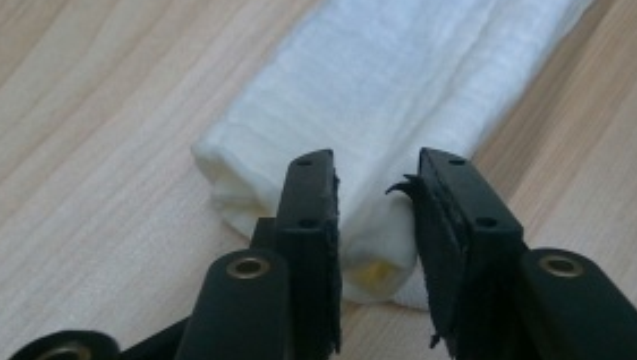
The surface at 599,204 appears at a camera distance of 0.149 m.
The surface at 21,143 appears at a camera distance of 0.153 m.
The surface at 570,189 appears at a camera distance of 0.151 m.
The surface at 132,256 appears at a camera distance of 0.139 m.
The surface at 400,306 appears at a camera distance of 0.134 m.
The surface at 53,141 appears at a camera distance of 0.153 m.
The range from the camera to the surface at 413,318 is 0.133 m.
